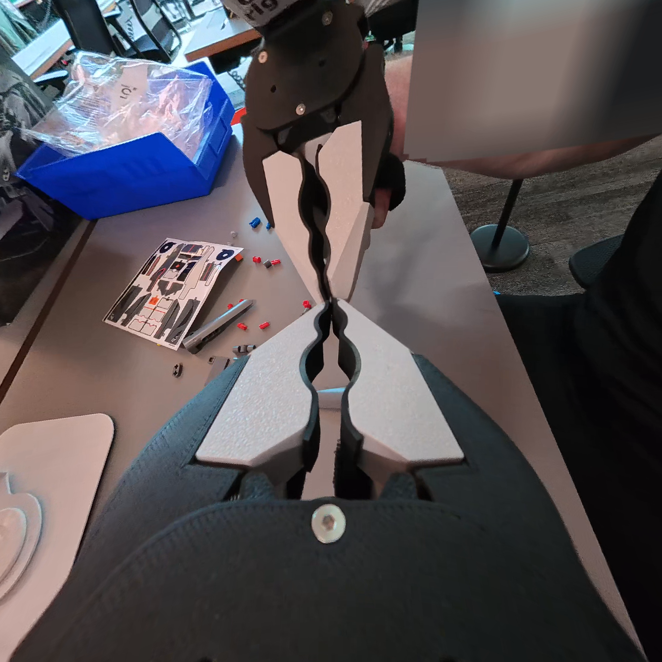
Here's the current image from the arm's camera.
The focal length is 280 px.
### How far off is the spot at [504, 187] from the spot at [57, 472] in inches? Tell me briefly.
Roughly 66.3 inches.

### Quick sanity check: the spot at [321, 318] more than 9.6 inches out from the camera? (yes/no)
No.

### What's the distance from my viewpoint to the spot at [57, 472] in inches? Tell me briefly.
Somewhere near 10.8 inches.

